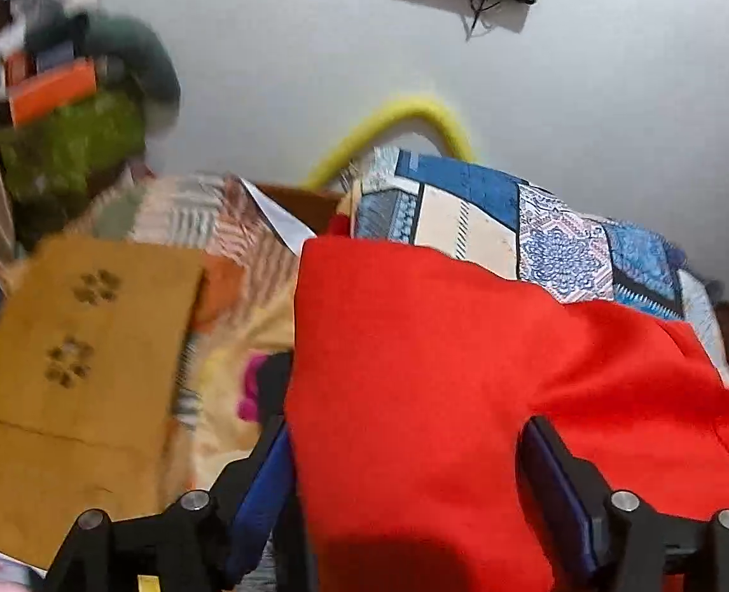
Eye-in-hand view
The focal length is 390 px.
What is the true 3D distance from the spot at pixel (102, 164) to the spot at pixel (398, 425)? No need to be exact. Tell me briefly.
About 129 cm, straight-line.
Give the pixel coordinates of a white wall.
(664, 103)
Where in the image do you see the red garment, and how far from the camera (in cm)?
(442, 395), 10 cm
